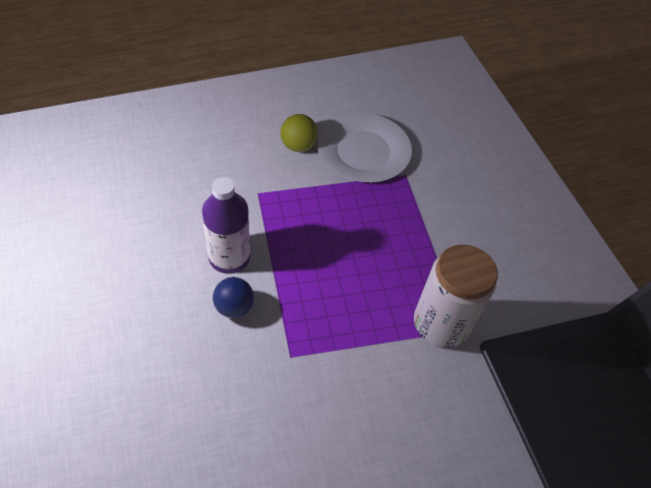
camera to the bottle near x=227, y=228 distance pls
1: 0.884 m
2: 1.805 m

1

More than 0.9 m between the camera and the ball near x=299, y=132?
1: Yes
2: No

1

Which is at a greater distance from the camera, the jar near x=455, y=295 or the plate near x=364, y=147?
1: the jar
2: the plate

2

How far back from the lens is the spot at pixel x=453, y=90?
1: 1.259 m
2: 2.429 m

1

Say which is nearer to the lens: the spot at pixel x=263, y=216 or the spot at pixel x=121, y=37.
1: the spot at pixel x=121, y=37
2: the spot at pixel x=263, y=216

2

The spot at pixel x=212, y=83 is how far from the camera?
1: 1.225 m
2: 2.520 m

1

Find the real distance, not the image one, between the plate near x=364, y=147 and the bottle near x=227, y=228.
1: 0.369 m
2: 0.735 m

1

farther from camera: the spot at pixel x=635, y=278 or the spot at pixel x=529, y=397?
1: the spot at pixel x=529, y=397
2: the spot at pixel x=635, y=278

2

